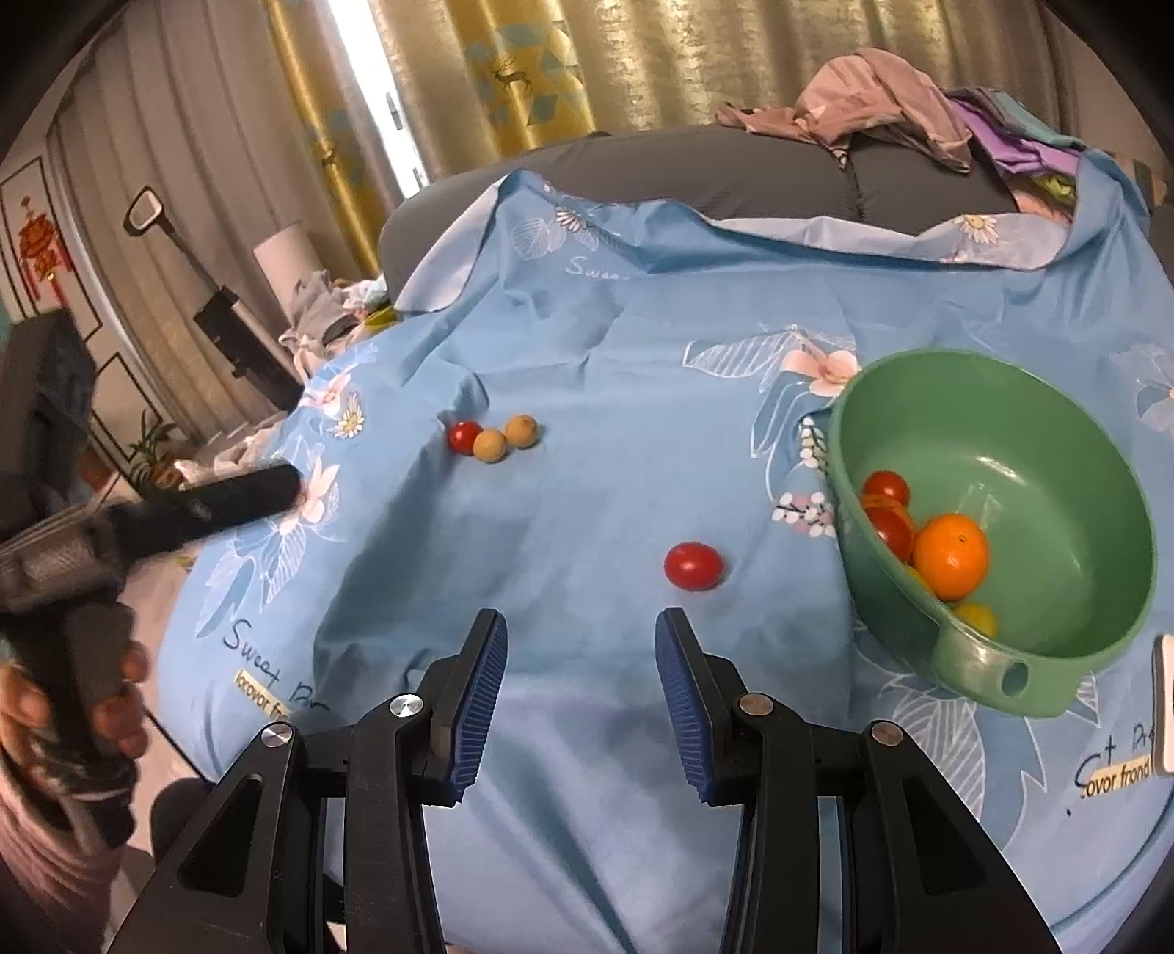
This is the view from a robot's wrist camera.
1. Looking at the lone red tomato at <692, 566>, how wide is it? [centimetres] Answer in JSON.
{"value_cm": 3.3}
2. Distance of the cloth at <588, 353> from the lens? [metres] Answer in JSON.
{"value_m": 0.368}
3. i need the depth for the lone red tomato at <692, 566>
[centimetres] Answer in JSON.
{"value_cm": 22.4}
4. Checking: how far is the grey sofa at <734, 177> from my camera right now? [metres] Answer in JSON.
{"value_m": 0.466}
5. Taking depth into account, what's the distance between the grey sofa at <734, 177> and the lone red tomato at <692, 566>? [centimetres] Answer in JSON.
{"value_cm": 54.8}
